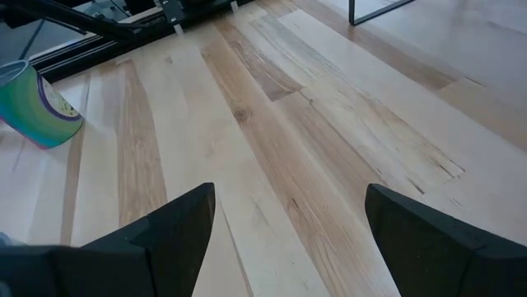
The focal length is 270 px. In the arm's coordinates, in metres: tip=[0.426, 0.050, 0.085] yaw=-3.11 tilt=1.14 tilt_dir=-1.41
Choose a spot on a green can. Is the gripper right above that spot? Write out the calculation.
Green can: at (37, 111)
Where the gripper would land: (322, 272)
Gap right in the image ≈ -0.289 m
Gap up in the image ≈ 0.174 m
Image right, in the arm's axes = (cos(yaw), sin(yaw)) = (cos(-3.11), sin(-3.11)) = (-1.000, -0.032)
Image up, in the arm's axes = (-sin(yaw), cos(yaw)) = (0.032, -1.000)
Move = gap right × image right + gap up × image up = -0.289 × (-1.000, -0.032) + 0.174 × (0.032, -1.000) = (0.295, -0.165) m
Target = tip + move = (0.426, 0.050) + (0.295, -0.165) = (0.721, -0.115) m
Length of the move = √(0.295² + (-0.165)²) = 0.338 m
Lined up (within 0.02 m)? 0.338 ≥ 0.02, so no
